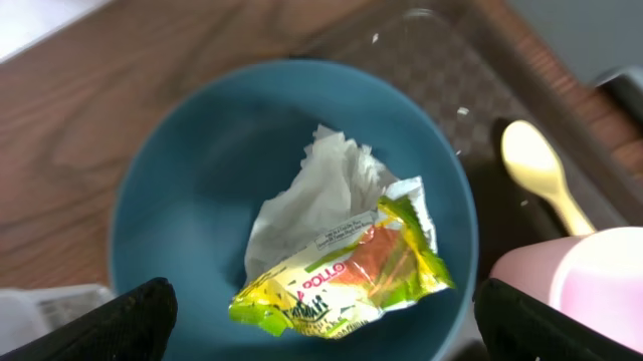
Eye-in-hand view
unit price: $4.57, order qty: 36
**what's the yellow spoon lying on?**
a dark brown tray

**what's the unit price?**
The unit price is $4.57.

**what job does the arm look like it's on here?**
probably picking up or dropping off litter

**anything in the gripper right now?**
no, looks empty

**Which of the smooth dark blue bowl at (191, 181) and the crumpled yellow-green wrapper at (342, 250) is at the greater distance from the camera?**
smooth dark blue bowl

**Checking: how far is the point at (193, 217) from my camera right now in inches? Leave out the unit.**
9

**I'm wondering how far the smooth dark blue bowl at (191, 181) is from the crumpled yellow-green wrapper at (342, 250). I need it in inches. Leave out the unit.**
4

